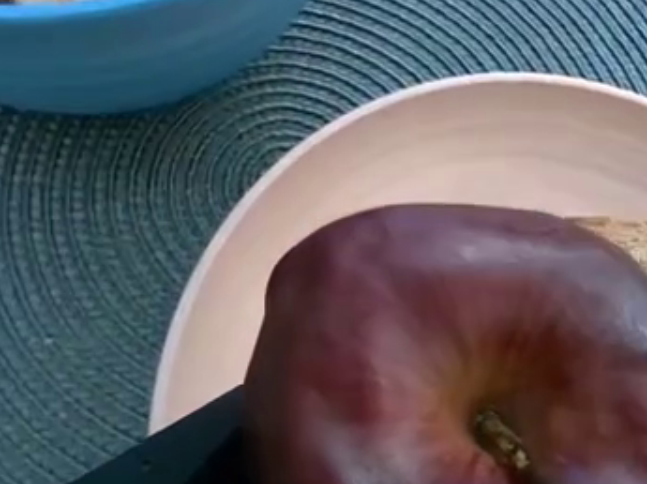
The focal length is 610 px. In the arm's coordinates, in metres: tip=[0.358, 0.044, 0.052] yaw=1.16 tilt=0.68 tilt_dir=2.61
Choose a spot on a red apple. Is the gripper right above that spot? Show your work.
Red apple: pixel (499, 432)
Where the gripper would land: (474, 404)
Offset right in the image ≈ -0.005 m (as if seen from straight overhead; perspective puts the point's pixel right of the landing spot)
Offset up in the image ≈ -0.009 m
Image right, in the arm's axes = (cos(yaw), sin(yaw)) = (cos(1.16), sin(1.16)) = (0.399, 0.917)
Image up, in the arm's axes = (-sin(yaw), cos(yaw)) = (-0.917, 0.399)
Move = offset right · image right + offset up · image up = -0.005 · (0.399, 0.917) + (-0.009) · (-0.917, 0.399) = (0.006, -0.008) m
New position = tip + move = (0.358, 0.044) + (0.006, -0.008) = (0.364, 0.036) m
Length of the move = √(0.006² + (-0.008)²) = 0.010 m
Lined up (within 0.02 m)? 0.010 < 0.02, so yes
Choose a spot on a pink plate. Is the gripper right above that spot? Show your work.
Pink plate: pixel (376, 152)
Where the gripper would land: (474, 404)
Offset right in the image ≈ -0.017 m
Offset up in the image ≈ 0.074 m
Image right, in the arm's axes = (cos(yaw), sin(yaw)) = (cos(1.16), sin(1.16)) = (0.399, 0.917)
Image up, in the arm's axes = (-sin(yaw), cos(yaw)) = (-0.917, 0.399)
Move = offset right · image right + offset up · image up = -0.017 · (0.399, 0.917) + 0.074 · (-0.917, 0.399) = (-0.075, 0.014) m
New position = tip + move = (0.358, 0.044) + (-0.075, 0.014) = (0.283, 0.058) m
Length of the move = √((-0.075)² + 0.014²) = 0.076 m
Lined up (within 0.02 m)? 0.076 ≥ 0.02, so no
